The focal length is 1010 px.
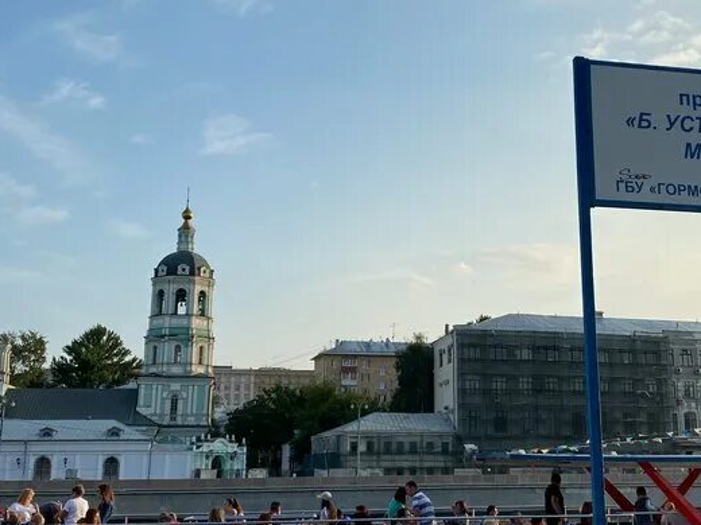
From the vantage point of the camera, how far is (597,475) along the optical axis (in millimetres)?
7828

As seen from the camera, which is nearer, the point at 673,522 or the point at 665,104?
the point at 665,104

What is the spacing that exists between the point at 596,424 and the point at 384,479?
63.0 metres

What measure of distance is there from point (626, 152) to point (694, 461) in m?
6.75

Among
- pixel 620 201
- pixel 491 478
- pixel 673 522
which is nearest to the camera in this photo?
pixel 620 201

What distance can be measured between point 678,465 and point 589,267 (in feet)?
24.1

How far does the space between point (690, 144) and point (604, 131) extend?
84 centimetres

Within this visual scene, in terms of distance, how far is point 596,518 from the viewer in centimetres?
794

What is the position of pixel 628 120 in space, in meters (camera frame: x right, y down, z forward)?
(2.51, -1.28, 8.81)

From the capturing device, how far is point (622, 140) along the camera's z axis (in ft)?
28.7

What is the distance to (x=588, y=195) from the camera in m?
8.60

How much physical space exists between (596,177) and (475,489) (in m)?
62.7

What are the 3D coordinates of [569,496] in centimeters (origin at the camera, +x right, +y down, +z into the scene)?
(1522, 1618, 6922)

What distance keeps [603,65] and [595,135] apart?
0.67m

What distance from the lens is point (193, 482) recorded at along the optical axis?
69.0m

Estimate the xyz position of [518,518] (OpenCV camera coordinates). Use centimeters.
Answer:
(294, 446, 1750)

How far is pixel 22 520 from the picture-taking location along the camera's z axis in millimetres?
18375

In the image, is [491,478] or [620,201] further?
[491,478]

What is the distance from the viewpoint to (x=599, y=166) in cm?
866

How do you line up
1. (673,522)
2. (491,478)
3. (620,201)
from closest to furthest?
(620,201), (673,522), (491,478)

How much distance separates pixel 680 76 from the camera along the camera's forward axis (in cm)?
893

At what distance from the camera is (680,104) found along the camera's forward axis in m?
8.89

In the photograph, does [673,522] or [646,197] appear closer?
[646,197]
